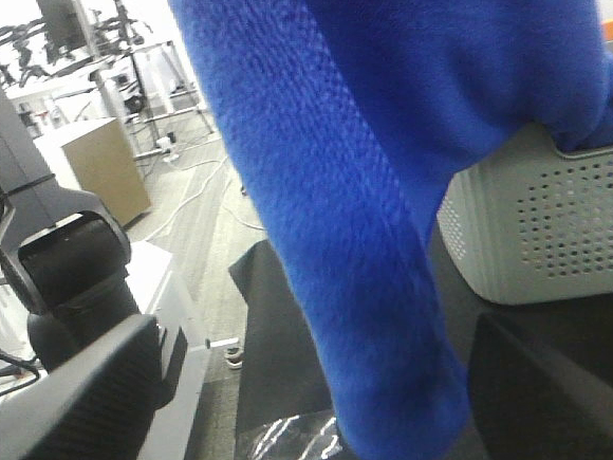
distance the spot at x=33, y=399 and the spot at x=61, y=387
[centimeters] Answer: My estimate is 0.4 centimeters.
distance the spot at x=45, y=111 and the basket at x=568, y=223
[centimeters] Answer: My estimate is 324.2 centimeters.
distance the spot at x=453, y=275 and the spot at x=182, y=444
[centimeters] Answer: My estimate is 92.3 centimeters.
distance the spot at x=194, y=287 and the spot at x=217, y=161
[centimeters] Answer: My estimate is 120.9 centimeters.
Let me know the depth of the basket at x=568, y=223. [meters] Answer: 0.366 meters.
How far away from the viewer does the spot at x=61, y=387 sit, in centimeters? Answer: About 8.6 centimeters from the camera.
